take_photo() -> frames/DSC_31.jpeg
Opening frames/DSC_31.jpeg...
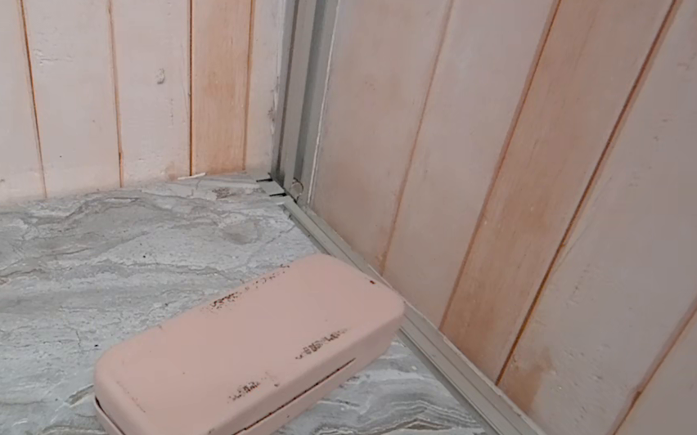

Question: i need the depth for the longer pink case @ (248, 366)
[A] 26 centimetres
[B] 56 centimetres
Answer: A

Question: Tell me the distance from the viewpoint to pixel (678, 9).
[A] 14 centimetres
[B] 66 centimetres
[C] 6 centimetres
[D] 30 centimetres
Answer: D

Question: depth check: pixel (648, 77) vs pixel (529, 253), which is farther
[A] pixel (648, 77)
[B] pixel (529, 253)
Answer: B

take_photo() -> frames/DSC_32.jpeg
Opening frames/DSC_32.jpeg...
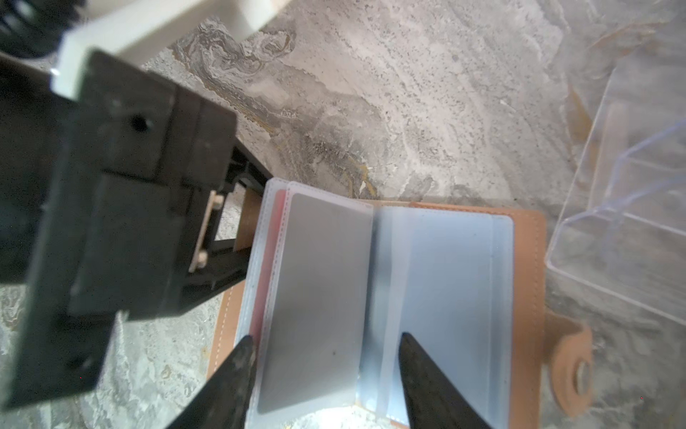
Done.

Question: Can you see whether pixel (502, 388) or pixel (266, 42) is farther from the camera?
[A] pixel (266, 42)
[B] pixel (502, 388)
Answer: A

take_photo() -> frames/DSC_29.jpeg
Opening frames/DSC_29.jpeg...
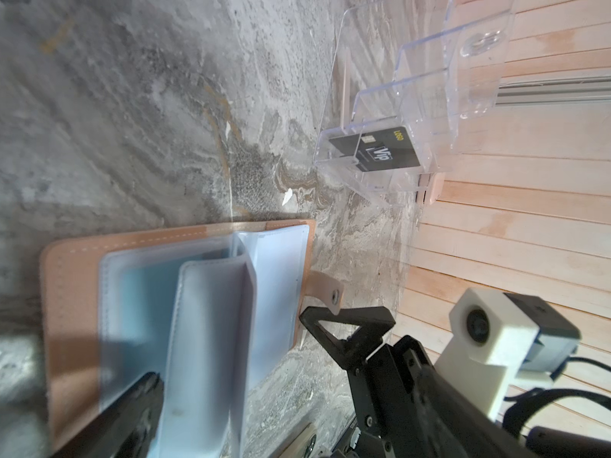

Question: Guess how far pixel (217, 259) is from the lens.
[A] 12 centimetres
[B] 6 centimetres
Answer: A

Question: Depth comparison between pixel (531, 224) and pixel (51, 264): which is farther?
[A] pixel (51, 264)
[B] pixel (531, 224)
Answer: B

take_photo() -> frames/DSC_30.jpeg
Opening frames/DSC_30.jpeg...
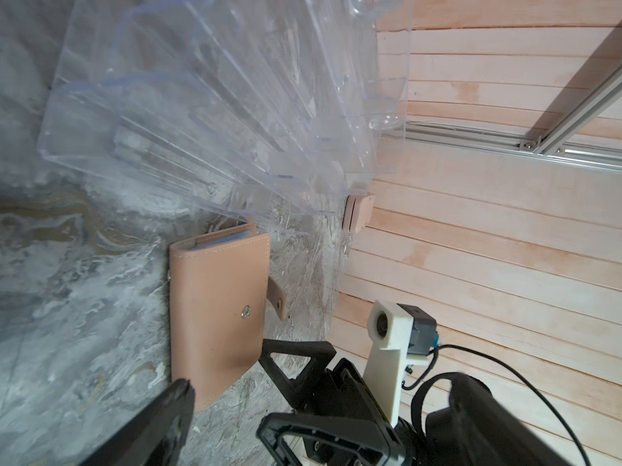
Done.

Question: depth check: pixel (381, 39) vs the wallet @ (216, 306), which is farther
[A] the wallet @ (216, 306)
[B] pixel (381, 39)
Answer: B

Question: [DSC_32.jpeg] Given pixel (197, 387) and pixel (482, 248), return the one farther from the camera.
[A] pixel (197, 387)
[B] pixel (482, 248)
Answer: A

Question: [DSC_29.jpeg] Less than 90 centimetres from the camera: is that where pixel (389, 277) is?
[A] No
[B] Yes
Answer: B

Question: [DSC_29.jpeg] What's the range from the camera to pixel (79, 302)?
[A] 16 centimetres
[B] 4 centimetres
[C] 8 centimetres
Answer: C

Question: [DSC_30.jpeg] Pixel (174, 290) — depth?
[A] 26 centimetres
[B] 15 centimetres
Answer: B

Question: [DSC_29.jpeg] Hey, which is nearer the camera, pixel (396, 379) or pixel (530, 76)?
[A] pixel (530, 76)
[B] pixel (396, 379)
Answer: B

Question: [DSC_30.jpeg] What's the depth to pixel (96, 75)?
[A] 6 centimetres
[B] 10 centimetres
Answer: B

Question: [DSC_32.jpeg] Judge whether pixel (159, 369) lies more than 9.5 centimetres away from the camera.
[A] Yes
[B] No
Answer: A

